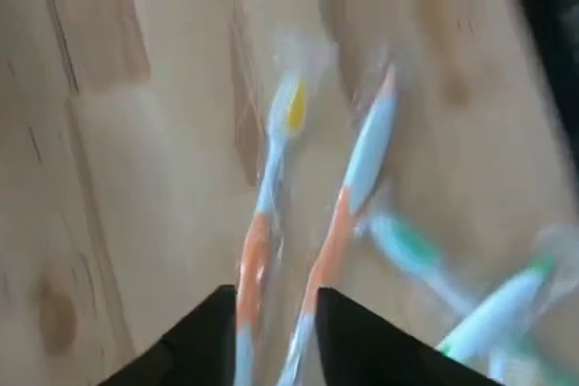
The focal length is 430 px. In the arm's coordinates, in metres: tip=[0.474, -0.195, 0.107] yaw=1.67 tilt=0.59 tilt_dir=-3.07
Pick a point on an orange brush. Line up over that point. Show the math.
Orange brush: at (332, 256)
Going straight down, the gripper lands at: (258, 326)
Offset right in the picture ≈ 0.033 m
Offset up in the picture ≈ 0.031 m
Picture right, in the arm's axes = (cos(yaw), sin(yaw)) = (cos(1.67), sin(1.67)) = (-0.099, 0.995)
Picture up, in the arm's axes = (-sin(yaw), cos(yaw)) = (-0.995, -0.099)
Move = offset right · picture right + offset up · picture up = 0.033 · (-0.099, 0.995) + 0.031 · (-0.995, -0.099) = (-0.034, 0.030) m
Target = tip + move = (0.474, -0.195) + (-0.034, 0.030) = (0.440, -0.165) m
Distance to move = √((-0.034)² + 0.030²) = 0.045 m
Already lined up (within 0.02 m)? 0.045 ≥ 0.02, so no
